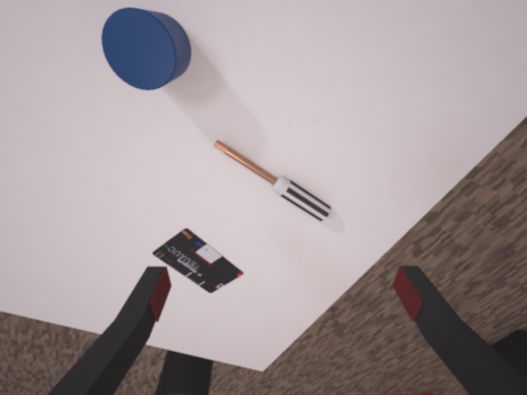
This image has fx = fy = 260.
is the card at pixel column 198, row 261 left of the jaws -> yes
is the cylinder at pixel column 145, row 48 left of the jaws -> yes
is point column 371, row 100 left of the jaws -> no
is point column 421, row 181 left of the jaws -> no
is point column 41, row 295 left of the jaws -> yes
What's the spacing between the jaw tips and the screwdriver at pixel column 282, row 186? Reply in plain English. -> Straight-line range from the fingertips to the screwdriver at pixel column 282, row 186: 103mm.
